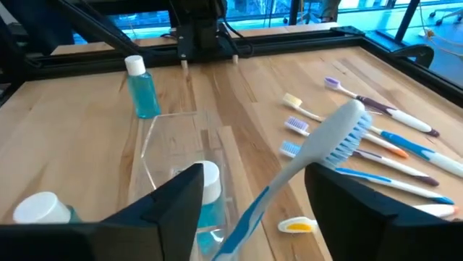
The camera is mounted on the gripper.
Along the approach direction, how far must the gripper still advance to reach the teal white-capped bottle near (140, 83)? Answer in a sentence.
The teal white-capped bottle near (140, 83) lies ahead of the gripper tips, along the gripper axis, by 22.5cm.
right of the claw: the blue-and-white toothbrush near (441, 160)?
yes
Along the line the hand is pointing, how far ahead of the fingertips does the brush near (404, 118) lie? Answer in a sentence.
Ignoring sideways offset, the brush near (404, 118) is ahead of the fingertips along the gripper's pointing direction by 22.4cm.
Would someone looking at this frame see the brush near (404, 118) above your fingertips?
Yes.
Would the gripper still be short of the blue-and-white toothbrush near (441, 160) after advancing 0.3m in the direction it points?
no
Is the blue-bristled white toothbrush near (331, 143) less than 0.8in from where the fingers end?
no
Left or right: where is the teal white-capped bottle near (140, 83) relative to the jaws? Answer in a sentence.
To bring the tool in line with the teal white-capped bottle near (140, 83), nudge it left.
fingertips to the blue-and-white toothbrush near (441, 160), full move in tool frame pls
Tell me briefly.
Move the gripper 23.0cm to the right, 7.3cm down and 14.7cm forward.
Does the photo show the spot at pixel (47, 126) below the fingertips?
No.
